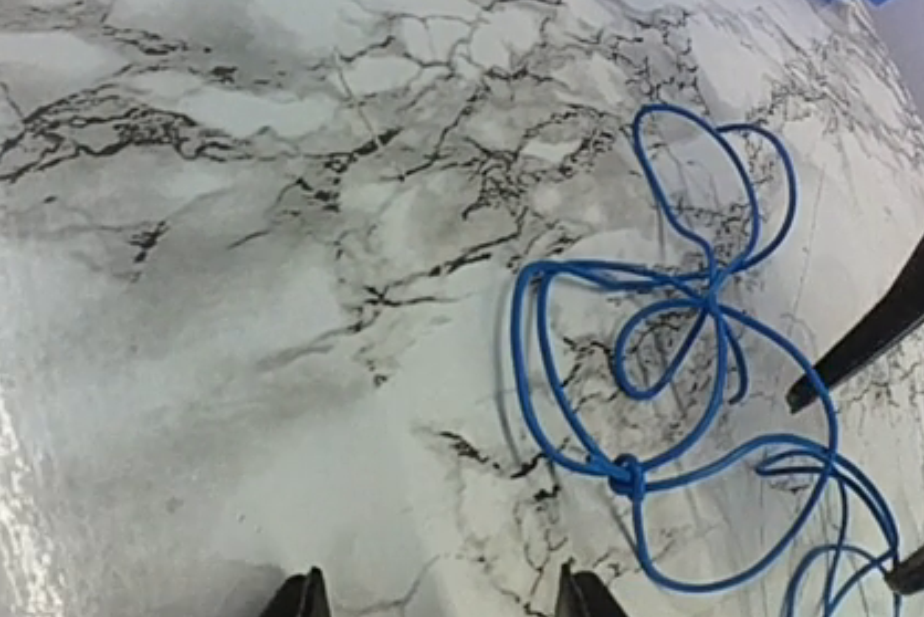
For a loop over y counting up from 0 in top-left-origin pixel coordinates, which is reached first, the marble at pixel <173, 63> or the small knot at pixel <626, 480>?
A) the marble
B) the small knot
A
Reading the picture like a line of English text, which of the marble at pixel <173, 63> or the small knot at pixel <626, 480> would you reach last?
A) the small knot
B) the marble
A
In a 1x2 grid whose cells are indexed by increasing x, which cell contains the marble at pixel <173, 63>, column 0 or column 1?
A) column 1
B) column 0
B
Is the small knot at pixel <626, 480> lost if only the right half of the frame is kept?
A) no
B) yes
A
